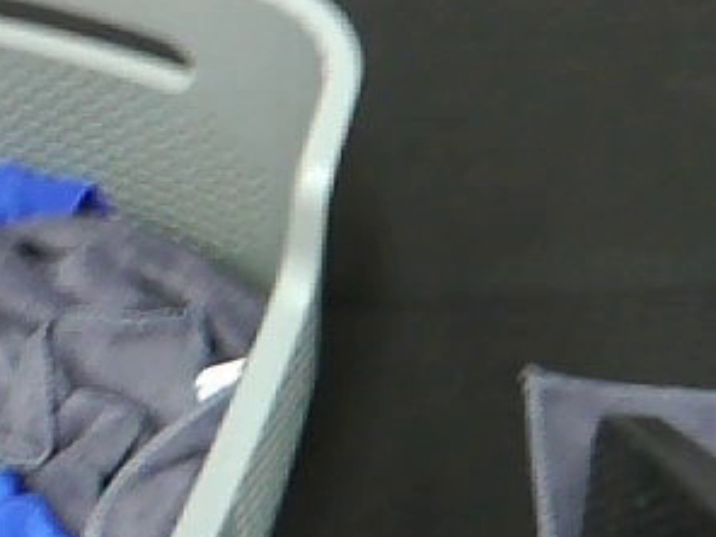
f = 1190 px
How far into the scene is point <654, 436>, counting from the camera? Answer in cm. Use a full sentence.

The estimated depth of point <654, 436> from the camera is 11.6 cm.

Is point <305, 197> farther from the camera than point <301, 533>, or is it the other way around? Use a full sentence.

Between point <301, 533> and point <305, 197>, the one that lies farther from the camera is point <301, 533>.

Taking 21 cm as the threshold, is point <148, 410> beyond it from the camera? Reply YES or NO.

YES

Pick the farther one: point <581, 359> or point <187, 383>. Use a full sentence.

Ranking point <581, 359> and point <187, 383> by depth, the farther comes out as point <581, 359>.

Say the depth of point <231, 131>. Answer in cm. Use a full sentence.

The distance between the lens and point <231, 131> is 44.5 cm.

